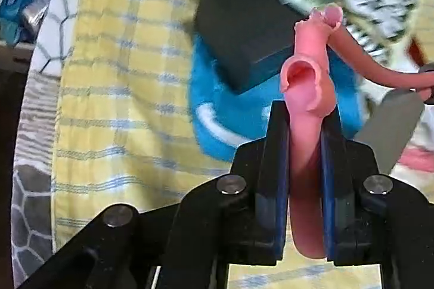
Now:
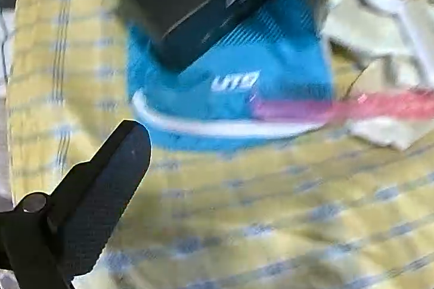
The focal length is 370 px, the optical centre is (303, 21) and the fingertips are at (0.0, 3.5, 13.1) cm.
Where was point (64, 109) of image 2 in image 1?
[130, 104]
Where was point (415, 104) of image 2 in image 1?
[421, 159]
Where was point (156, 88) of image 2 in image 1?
[223, 105]
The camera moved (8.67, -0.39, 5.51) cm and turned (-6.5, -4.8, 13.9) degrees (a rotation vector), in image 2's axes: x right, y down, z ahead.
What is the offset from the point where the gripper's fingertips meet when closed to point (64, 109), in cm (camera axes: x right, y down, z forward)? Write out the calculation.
In image 1: (130, 104)
Lens distortion: too large to triangulate
Estimated depth ≈ 24.9 cm
Right of the camera ≈ -19.4 cm
Down from the camera ≈ 7.2 cm
Offset = (right, down, depth) − fingertips = (-19.4, 7.2, 24.9) − (0.0, 3.5, 13.1) = (-19.4, 3.7, 11.8) cm
Between the fingers? no
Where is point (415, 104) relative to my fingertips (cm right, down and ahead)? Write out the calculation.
In image 1: (421, 159)
Lens distortion: too large to triangulate
Estimated depth ≈ 30.8 cm
Right of the camera ≈ 9.8 cm
Down from the camera ≈ 7.3 cm
Offset = (right, down, depth) − fingertips = (9.8, 7.3, 30.8) − (0.0, 3.5, 13.1) = (9.8, 3.8, 17.7) cm
Between the fingers? no
